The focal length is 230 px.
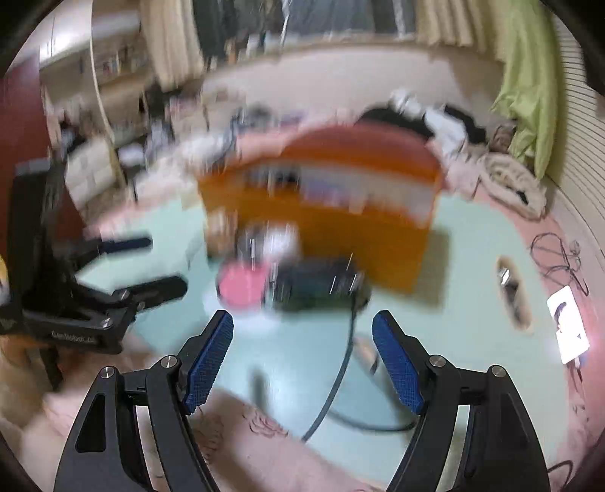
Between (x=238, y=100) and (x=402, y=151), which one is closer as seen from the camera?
(x=402, y=151)

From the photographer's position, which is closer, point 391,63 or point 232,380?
point 232,380

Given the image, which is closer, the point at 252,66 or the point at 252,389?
the point at 252,389

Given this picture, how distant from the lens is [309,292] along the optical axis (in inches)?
6.19

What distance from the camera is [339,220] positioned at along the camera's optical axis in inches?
6.32

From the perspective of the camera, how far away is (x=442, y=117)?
31.02 inches

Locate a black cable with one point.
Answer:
[337, 382]

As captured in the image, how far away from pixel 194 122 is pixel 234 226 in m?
1.548

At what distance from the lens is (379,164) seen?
0.783 ft

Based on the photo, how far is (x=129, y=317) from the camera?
106 millimetres

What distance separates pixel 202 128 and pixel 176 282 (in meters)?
1.575

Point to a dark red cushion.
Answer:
(363, 140)

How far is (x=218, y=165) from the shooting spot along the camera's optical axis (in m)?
0.897

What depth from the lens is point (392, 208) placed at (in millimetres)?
249

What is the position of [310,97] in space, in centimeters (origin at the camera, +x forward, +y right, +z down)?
(127.6, 6.5, -102.2)

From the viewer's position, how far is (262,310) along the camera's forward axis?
17.2cm

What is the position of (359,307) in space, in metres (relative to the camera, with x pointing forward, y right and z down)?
(0.165, 0.044, 0.038)

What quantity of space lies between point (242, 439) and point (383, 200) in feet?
0.857

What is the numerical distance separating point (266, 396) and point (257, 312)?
6.7 cm
